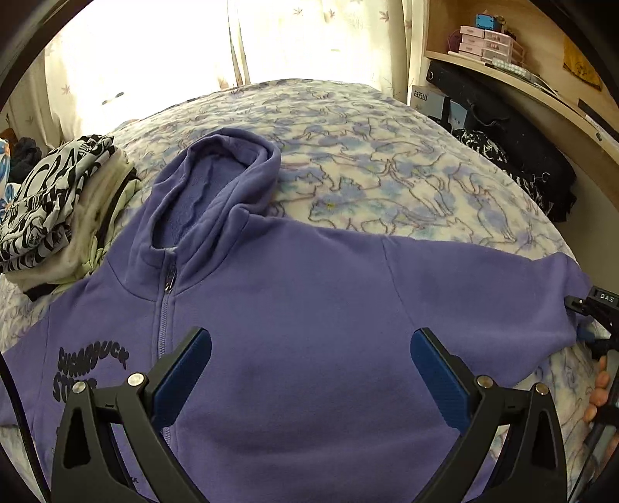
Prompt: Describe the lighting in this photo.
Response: Bright daylight through the curtains at the back

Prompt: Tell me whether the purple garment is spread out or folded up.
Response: The purple garment is spread out flat on the bed.

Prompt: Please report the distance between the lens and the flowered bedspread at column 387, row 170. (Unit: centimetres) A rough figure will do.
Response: 36 cm from the camera.

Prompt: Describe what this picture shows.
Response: A purple zip-up garment lies on a patterned bedspread in front of gripper jaws with blue pads, with a pile of clothes on the left, a wooden shelf on the right and bright curtains behind.

